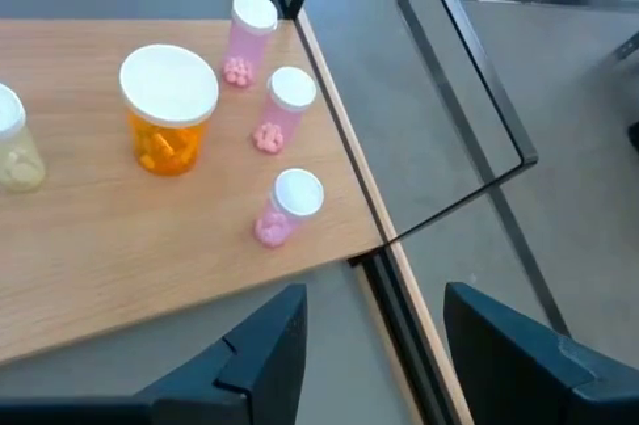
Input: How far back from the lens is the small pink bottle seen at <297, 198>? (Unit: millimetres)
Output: 218 millimetres
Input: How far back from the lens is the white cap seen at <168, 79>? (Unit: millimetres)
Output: 207 millimetres
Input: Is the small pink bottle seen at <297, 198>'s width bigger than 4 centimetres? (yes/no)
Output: no
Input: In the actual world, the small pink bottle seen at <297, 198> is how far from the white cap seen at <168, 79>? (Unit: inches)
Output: 3.3 inches
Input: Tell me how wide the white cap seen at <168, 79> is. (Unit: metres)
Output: 0.044 metres
